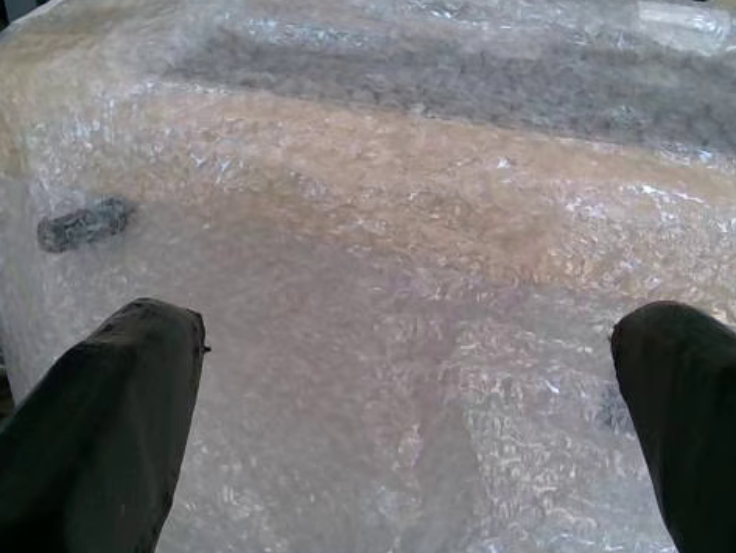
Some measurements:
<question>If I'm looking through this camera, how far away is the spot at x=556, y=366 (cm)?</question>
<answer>25.5 cm from the camera.</answer>
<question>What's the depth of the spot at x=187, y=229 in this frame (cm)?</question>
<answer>28.4 cm, roughly.</answer>
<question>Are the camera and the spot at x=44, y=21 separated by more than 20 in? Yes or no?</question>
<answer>No.</answer>
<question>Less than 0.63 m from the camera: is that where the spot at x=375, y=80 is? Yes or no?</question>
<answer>Yes.</answer>
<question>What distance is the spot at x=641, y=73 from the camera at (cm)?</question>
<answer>Close to 26.1 cm.</answer>
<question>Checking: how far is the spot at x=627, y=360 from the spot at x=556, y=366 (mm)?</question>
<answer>Somewhere around 160 mm.</answer>
